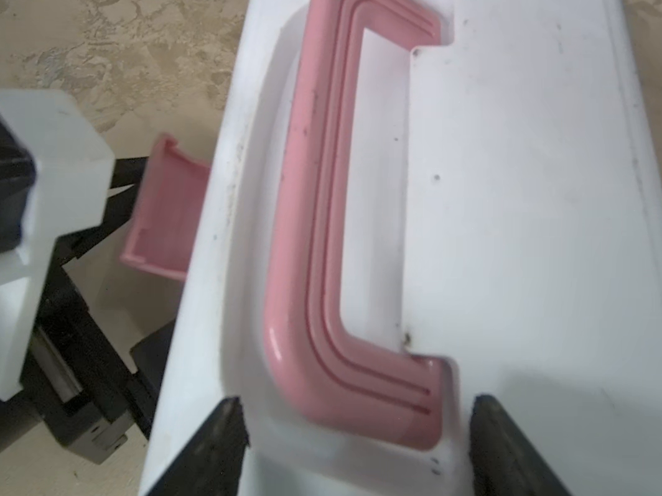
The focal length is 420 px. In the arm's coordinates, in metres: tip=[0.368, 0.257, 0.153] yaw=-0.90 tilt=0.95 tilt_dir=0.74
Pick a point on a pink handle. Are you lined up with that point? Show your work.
Pink handle: at (365, 390)
Where the gripper would land, going straight down: (352, 428)
Gap right in the image ≈ 0.003 m
Gap up in the image ≈ 0.008 m
Image right, in the arm's axes = (cos(yaw), sin(yaw)) = (cos(-0.90), sin(-0.90)) = (0.622, -0.783)
Image up, in the arm's axes = (-sin(yaw), cos(yaw)) = (0.783, 0.622)
Move = gap right × image right + gap up × image up = 0.003 × (0.622, -0.783) + 0.008 × (0.783, 0.622) = (0.008, 0.003) m
Target = tip + move = (0.368, 0.257) + (0.008, 0.003) = (0.376, 0.260) m
Distance to move = √(0.008² + 0.003²) = 0.009 m
Lined up (within 0.02 m)? 0.009 < 0.02, so yes
